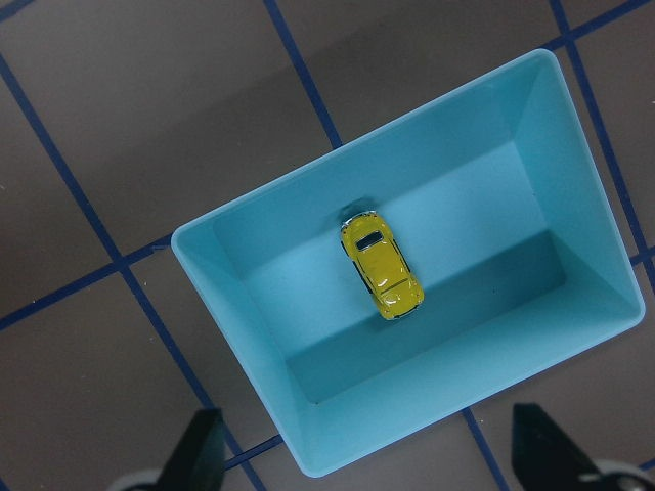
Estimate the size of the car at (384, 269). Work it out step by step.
Actual span ≈ 10.8 cm
Edges: (354, 215), (408, 312)
Span in pixels = √((408 − 354)² + (312 − 215)²) = 111 px
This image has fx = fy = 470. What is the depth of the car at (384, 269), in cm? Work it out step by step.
Depth = focal length × actual span ÷ span in pixels = 470 × 10.8 ÷ 111 = 45.7 cm
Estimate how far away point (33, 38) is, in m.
0.439
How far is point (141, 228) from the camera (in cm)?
47.5
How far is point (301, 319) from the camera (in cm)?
49.6
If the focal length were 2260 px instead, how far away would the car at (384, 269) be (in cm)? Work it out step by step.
Depth = focal length × actual span ÷ span in pixels = 2260 × 10.8 ÷ 111 = 219.9 cm
